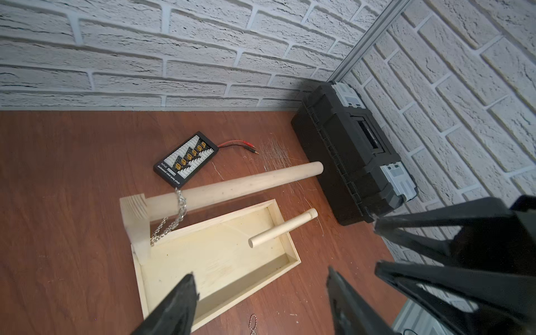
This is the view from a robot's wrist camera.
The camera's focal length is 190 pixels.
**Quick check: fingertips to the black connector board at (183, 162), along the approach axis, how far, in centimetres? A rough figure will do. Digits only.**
33

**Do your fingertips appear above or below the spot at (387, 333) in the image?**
above

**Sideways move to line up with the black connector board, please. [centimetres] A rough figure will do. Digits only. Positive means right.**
-18

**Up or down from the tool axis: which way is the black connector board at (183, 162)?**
down

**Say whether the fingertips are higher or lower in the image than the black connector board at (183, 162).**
lower

